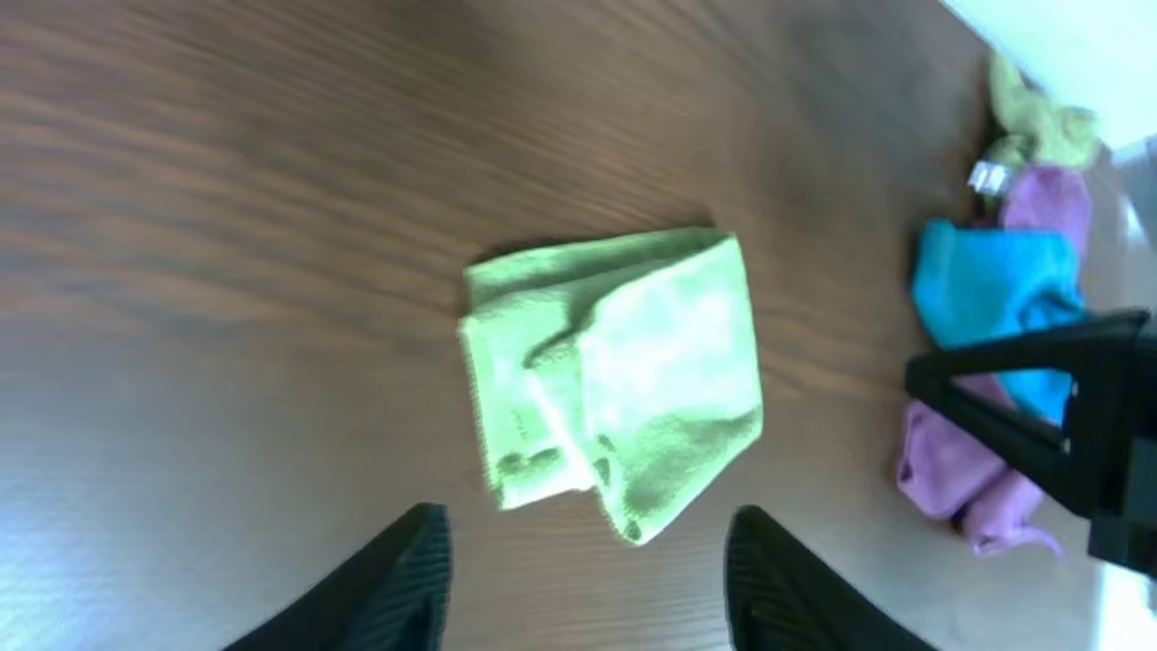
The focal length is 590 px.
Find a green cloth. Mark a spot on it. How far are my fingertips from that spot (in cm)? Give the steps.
Where the fingertips would meet: pixel (577, 533), depth: about 9.5 cm
Green cloth: pixel (608, 331), depth: about 27.0 cm
Ahead = object depth - fingertip depth = 27.0 - 9.5 = 17.5 cm
Right of the fingertips: about 1.2 cm
Down from the fingertips: about -3.1 cm
Straight-line distance = sqrt(ahead^2 + right^2 + down^2) = sqrt(17.5^2 + 1.2^2 + (-3.1)^2) = 17.8 cm
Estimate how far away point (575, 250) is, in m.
0.30
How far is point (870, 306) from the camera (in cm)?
45.8
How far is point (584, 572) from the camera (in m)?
0.31
